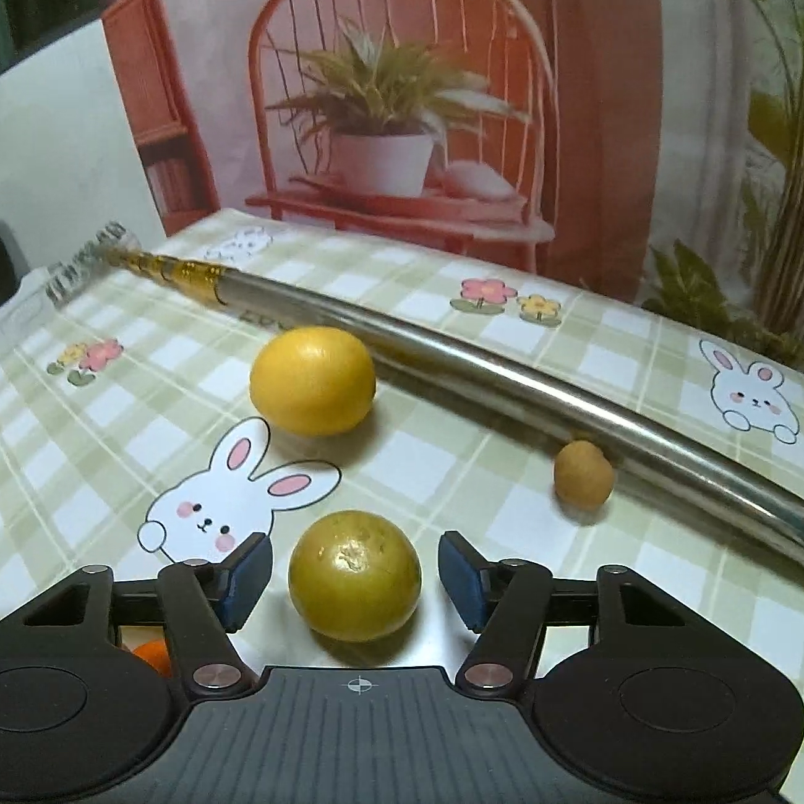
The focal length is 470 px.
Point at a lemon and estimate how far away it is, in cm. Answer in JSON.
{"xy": [312, 381], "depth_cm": 20.4}
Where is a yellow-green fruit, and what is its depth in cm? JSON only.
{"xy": [355, 577], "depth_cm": 14.3}
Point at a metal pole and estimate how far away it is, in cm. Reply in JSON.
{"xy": [561, 396], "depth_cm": 19.6}
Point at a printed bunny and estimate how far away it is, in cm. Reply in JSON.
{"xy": [227, 495], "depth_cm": 21.8}
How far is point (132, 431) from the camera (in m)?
0.260
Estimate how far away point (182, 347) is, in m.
0.314
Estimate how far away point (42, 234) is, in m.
1.115
